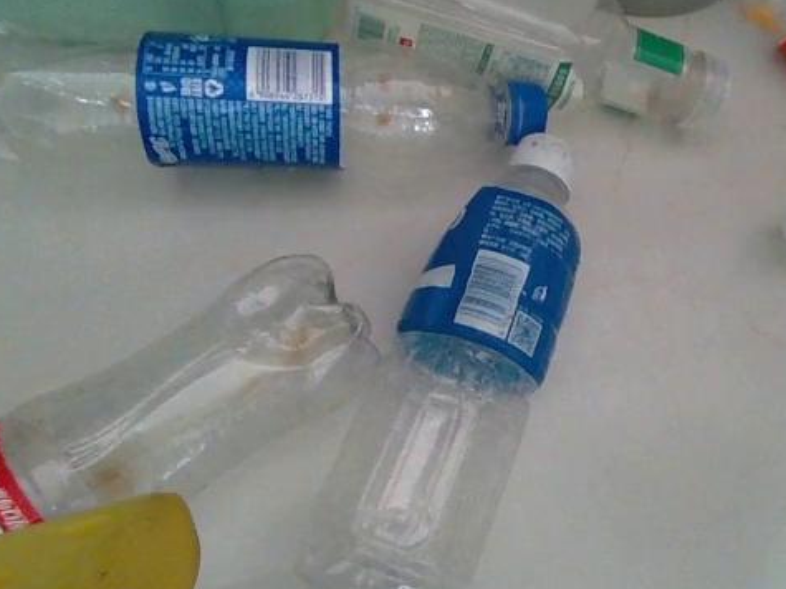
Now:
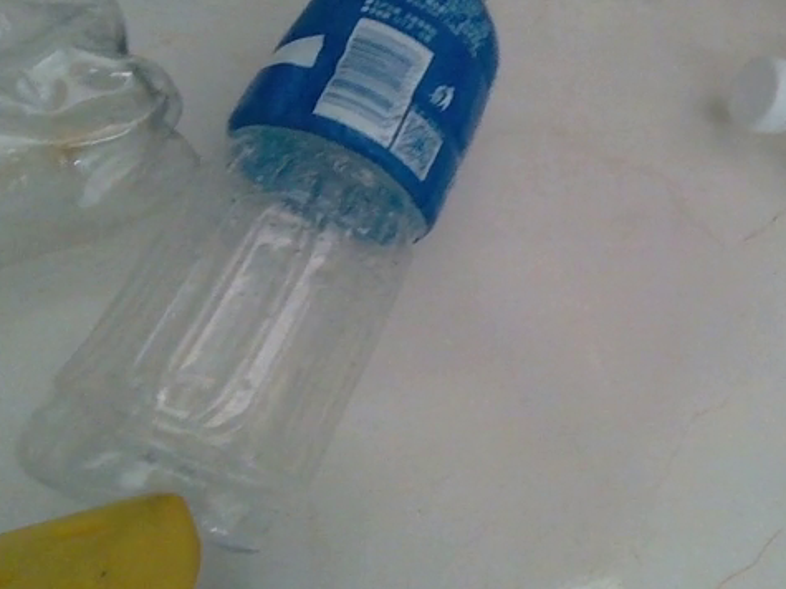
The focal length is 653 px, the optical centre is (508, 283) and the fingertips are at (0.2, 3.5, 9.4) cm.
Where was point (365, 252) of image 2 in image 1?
[496, 413]
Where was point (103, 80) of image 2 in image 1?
[325, 321]
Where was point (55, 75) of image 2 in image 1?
[300, 324]
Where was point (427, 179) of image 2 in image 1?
[534, 354]
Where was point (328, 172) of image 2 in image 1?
[467, 363]
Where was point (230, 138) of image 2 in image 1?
[400, 338]
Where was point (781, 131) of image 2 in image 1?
out of view
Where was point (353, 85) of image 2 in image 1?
[478, 299]
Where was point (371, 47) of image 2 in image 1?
[487, 269]
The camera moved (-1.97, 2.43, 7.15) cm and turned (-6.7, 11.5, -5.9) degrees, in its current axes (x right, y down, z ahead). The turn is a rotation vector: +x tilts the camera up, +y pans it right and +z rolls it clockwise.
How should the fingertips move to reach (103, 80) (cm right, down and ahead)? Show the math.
In image 1: (325, 321)
Lens distortion: small
Without the rotation = (325, 321) rotated by (6.7, -11.5, 5.9) degrees = (173, 217)
Shift in y = 217 - 80 = 137 px
Pixels from centre = 217 - 283 = -66 px
Depth = (focal length * move down - pixels from centre * move ahead) / shift = (653 * 2.43 - (-66) * 7.15) / 137 = (1586.79 - (-471.9)) / 137 = 2058.69 / 137 = 15.0 cm
Right of the camera = (x - centre x) * depth / focal length = (103 - 508) * 15.0 / 653 = -9.3 cm
Down from the camera = (y - centre y) * depth / focal length = (80 - 283) * 15.0 / 653 = -4.7 cm
Offset = (right, down, depth) - fingertips = (-9.3, -4.7, 15.0) - (0.2, 3.5, 9.4) = (-9.5, -8.2, 5.6) cm
Between the fingers? no
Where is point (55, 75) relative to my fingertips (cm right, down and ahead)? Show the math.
In image 1: (300, 324)
Lens distortion: small
Without the rotation = (300, 324) rotated by (6.7, -11.5, 5.9) degrees = (144, 217)
Shift in y = 217 - 75 = 142 px
Pixels from centre = 217 - 283 = -66 px
Depth = (focal length * move down - pixels from centre * move ahead) / shift = (653 * 2.43 - (-66) * 7.15) / 142 = (1586.79 - (-471.9)) / 142 = 2058.69 / 142 = 14.5 cm
Right of the camera ≈ -10.2 cm
Down from the camera ≈ -4.7 cm
Offset = (right, down, depth) - fingertips = (-10.2, -4.7, 14.5) - (0.2, 3.5, 9.4) = (-10.4, -8.2, 5.1) cm
Between the fingers? no
